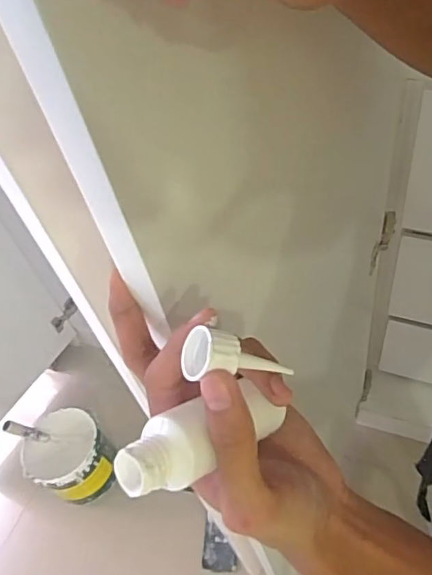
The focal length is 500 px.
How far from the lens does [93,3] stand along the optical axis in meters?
0.161

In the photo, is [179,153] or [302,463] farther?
[302,463]

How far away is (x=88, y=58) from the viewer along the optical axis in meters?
0.169

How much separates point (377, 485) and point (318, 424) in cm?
20.6

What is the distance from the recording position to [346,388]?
1324 mm

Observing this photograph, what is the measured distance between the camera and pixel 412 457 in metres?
1.323

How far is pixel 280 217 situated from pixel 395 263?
2.399ft

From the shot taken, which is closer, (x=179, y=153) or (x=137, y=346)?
(x=179, y=153)

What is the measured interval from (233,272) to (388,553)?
180mm

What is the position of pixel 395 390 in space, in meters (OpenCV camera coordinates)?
(0.486, 0.267, 1.313)

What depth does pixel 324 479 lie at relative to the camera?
27.1 centimetres

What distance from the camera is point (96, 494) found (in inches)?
54.66

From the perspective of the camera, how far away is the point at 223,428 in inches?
8.49

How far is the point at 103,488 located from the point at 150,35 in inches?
54.32

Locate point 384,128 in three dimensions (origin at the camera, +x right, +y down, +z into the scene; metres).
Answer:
(0.272, -0.257, 0.750)

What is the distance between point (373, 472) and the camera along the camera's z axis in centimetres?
130.2

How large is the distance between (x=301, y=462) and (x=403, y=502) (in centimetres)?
116.0

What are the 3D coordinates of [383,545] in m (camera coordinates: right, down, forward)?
(0.092, 0.135, 0.274)

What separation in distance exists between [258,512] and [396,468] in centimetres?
124.1

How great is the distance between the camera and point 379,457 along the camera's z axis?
4.343ft
